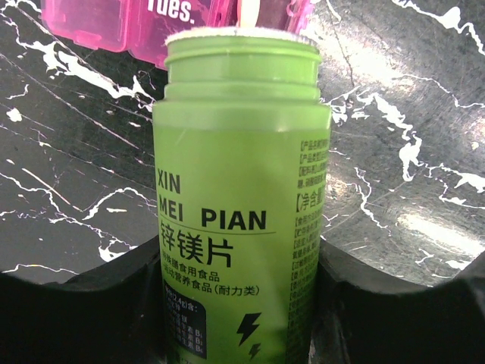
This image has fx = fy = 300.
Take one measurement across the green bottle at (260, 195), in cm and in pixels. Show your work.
True size: about 4.4 cm
Endpoints: (158, 195), (323, 195)
Size in pixels = 323 - 158 = 165 px
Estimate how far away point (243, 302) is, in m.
0.074
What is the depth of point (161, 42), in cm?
10.1
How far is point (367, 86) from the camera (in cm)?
12.7
